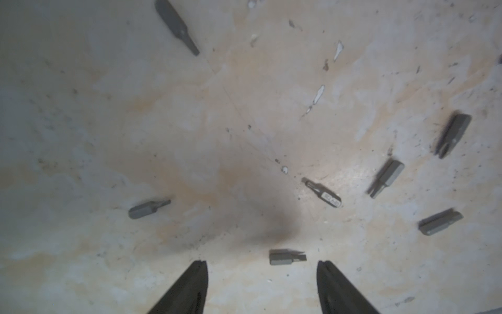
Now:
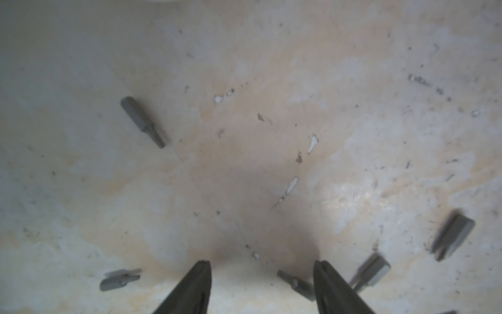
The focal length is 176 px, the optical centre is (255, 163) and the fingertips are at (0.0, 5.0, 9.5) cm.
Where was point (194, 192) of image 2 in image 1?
[226, 106]
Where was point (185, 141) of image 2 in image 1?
[218, 51]
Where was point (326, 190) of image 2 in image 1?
[349, 98]
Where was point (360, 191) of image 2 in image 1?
[378, 98]
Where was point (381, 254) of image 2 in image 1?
[395, 158]
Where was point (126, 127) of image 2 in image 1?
[158, 36]
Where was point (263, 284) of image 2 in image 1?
[291, 199]
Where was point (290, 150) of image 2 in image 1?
[318, 58]
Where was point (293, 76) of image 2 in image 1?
out of view
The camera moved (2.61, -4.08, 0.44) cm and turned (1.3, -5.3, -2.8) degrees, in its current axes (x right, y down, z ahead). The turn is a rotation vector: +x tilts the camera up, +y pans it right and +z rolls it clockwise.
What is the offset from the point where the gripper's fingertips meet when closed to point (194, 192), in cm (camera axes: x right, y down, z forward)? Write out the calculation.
Same point in image 1: (226, 106)
Lens distortion: small
Corrected for the turn = (226, 106) rotated by (-1.3, 5.3, 2.8) degrees = (245, 110)
Parallax in y = 110 - 192 = -82 px
Pixels from centre = 110 - 163 = -53 px
Depth = (focal length × move down - pixels from centre × move ahead) / parallax = (176 × (-4.08) - (-53) × 0.44) / (-82) = (-718.08 - (-23.32)) / (-82) = -694.76 / (-82) = 8.5 cm
Right of the camera = (x - centre x) × depth / focal length = (194 - 255) × 8.5 / 176 = -2.9 cm
Down from the camera = (y - centre y) × depth / focal length = (192 - 163) × 8.5 / 176 = 1.4 cm
From the fingertips = (right, down, depth) - fingertips = (-2.9, 1.4, 8.5) - (0.0, 5.0, 9.5) = (-2.9, -3.6, -1.0) cm
Between the fingers? no
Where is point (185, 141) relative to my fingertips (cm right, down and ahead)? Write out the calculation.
Same point in image 1: (218, 51)
Lens distortion: small
Corrected for the turn = (218, 51) rotated by (-1.3, 5.3, 2.8) degrees = (240, 57)
Parallax in y = 57 - 141 = -84 px
Pixels from centre = 57 - 163 = -106 px
Depth = (focal length × move down - pixels from centre × move ahead) / parallax = (176 × (-4.08) - (-106) × 0.44) / (-84) = (-718.08 - (-46.64)) / (-84) = -671.44 / (-84) = 8.0 cm
Right of the camera = (x - centre x) × depth / focal length = (185 - 255) × 8.0 / 176 = -3.2 cm
Down from the camera = (y - centre y) × depth / focal length = (141 - 163) × 8.0 / 176 = -1.0 cm
From the fingertips = (right, down, depth) - fingertips = (-3.2, -1.0, 8.0) - (0.0, 5.0, 9.5) = (-3.2, -6.0, -1.5) cm
Between the fingers? no
